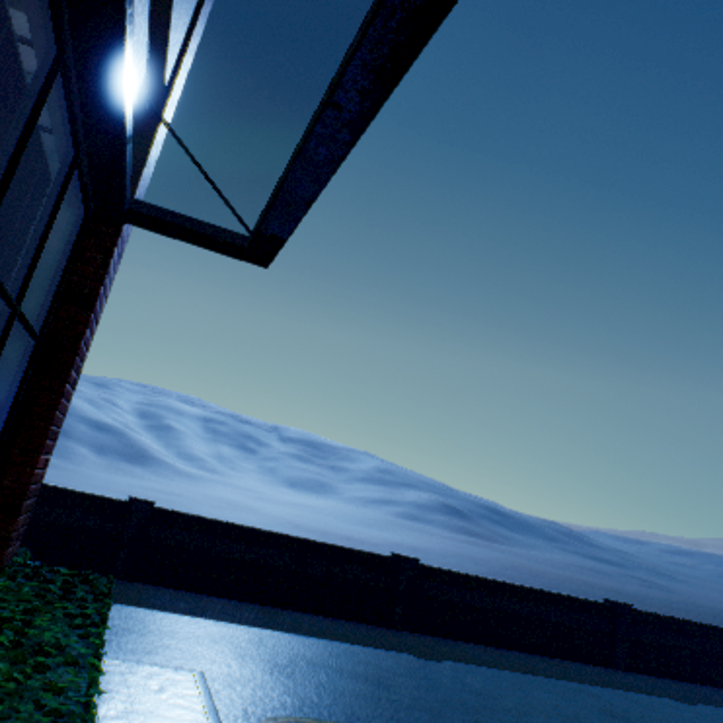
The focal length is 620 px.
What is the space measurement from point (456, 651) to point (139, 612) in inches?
261

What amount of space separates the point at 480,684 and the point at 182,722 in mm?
6441

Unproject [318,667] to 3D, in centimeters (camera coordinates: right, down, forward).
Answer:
(-63, 433, 933)

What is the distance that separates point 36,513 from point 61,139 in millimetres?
10339

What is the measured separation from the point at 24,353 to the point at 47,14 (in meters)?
2.73

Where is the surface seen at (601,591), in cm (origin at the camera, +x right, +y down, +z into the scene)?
(1175, 1113, 3209)

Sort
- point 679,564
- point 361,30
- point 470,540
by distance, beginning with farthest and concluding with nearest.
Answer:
point 679,564, point 470,540, point 361,30

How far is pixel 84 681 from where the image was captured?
2755mm

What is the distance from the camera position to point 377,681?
9.34 m

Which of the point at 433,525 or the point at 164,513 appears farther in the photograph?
the point at 433,525

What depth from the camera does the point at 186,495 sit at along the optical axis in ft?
109

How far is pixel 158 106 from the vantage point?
5.33 metres

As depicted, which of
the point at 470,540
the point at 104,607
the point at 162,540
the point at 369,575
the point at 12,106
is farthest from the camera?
the point at 470,540

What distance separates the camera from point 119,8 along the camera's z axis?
8.58ft

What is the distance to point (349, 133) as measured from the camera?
3.20m

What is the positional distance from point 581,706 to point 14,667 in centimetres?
1057

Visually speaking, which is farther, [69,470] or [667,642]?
[69,470]

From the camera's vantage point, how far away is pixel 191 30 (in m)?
5.55

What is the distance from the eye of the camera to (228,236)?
5.11 metres

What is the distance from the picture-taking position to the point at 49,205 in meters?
3.84

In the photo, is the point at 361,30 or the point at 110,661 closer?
the point at 361,30

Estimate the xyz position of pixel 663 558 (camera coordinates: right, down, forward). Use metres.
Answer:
(37.44, 24.01, 80.90)

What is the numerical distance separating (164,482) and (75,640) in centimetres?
3967
